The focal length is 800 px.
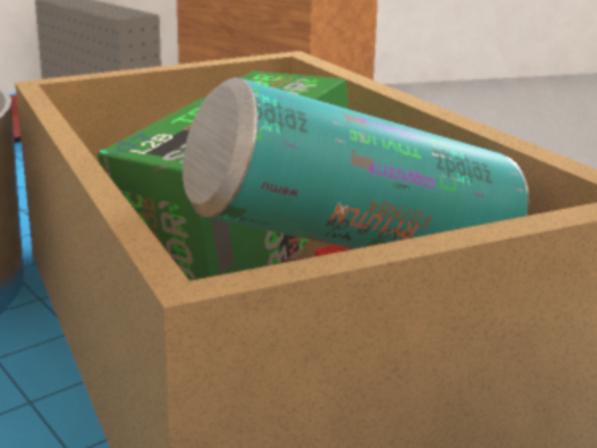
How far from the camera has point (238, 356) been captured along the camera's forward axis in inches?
9.98

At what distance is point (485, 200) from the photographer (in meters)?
0.325

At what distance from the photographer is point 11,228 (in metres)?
0.455

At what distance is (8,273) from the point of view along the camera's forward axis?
17.98 inches

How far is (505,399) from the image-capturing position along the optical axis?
31.7 cm

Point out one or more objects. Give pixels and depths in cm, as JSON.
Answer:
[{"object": "can", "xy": [338, 171], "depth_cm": 29.0}]

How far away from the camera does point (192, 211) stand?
1.133ft

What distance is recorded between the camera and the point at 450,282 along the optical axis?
11.12 inches

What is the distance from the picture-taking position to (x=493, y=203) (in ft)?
1.075
